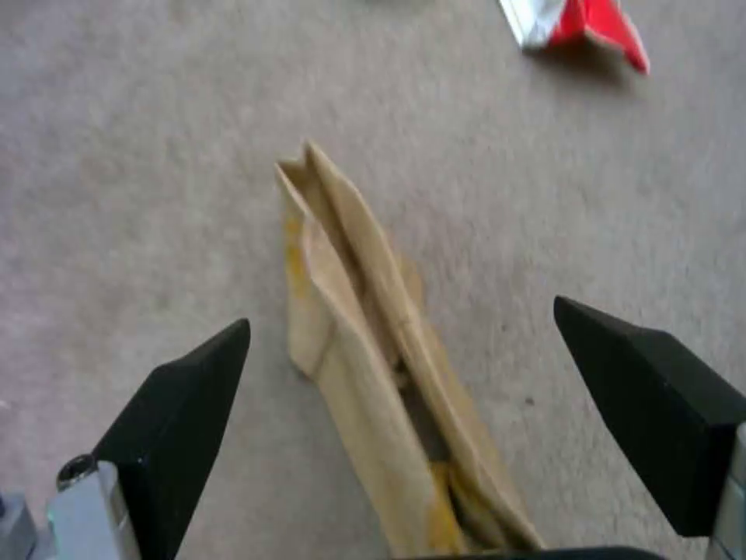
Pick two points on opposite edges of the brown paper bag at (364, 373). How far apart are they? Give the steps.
Real size ≈ 6.1 cm
Edge pixels: (322, 393), (438, 339)
Size in the image = √((438 - 322)² + (393 - 339)²) = 128 px
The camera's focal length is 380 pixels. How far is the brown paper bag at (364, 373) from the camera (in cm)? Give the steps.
Distance from the camera = focal length × real size / size in the image = 380 × 6.1 / 128 = 18.1 cm
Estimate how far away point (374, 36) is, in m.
0.327
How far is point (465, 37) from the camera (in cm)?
33.6
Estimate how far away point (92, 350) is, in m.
0.206
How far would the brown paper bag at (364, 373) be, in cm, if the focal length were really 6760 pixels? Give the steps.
Distance from the camera = focal length × real size / size in the image = 6760 × 6.1 / 128 = 322.2 cm
